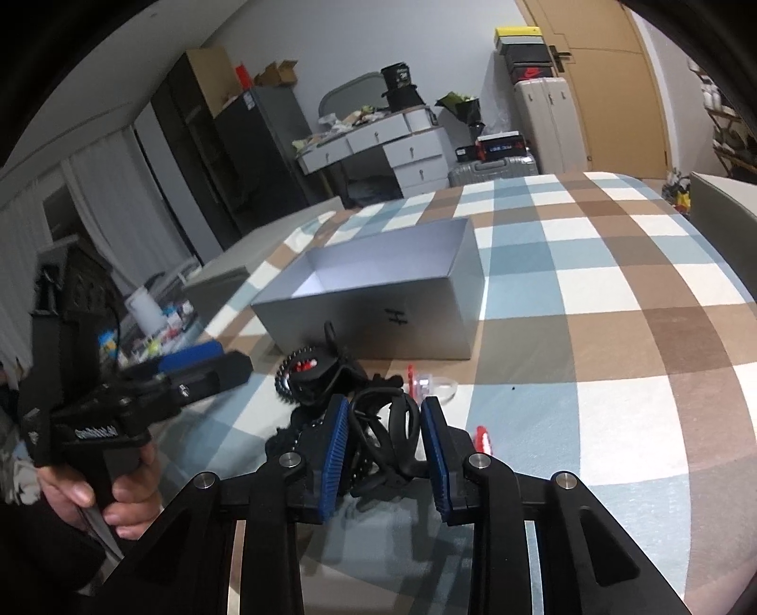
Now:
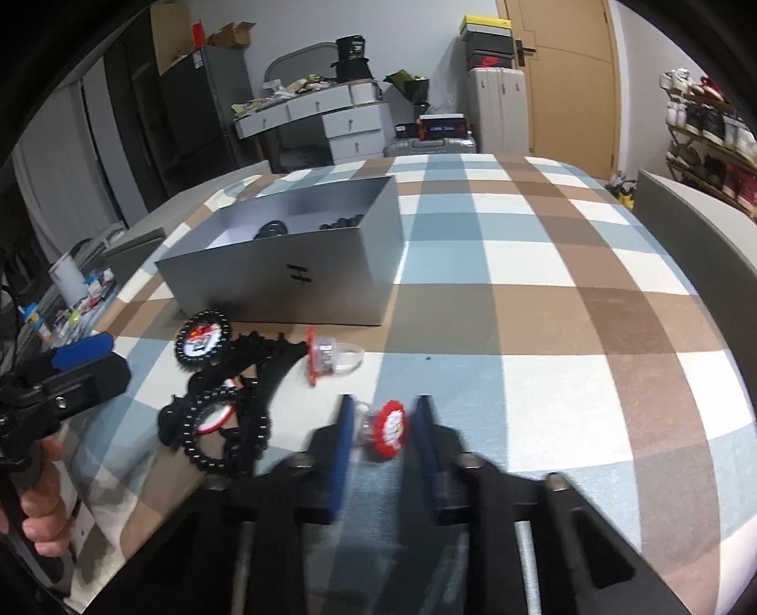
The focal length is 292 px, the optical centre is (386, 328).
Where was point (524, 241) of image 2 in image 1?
[593, 267]
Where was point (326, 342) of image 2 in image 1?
[423, 377]
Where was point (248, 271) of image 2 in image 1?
[346, 314]
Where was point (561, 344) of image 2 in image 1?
[629, 368]
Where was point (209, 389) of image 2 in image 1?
[308, 422]
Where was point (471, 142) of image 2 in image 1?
[531, 159]
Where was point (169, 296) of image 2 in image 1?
[261, 332]
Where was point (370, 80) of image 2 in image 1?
[422, 106]
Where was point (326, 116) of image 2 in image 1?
[387, 146]
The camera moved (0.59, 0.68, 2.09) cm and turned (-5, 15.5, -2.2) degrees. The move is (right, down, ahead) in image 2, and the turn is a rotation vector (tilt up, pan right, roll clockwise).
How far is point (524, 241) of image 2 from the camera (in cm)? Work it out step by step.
Match in image 1: (593, 267)
Lens distortion: too large to triangulate
Estimated depth ≈ 22.3 cm
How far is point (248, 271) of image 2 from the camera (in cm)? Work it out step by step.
Match in image 1: (346, 314)
Lens distortion: too large to triangulate
Estimated depth ≈ 16.4 cm
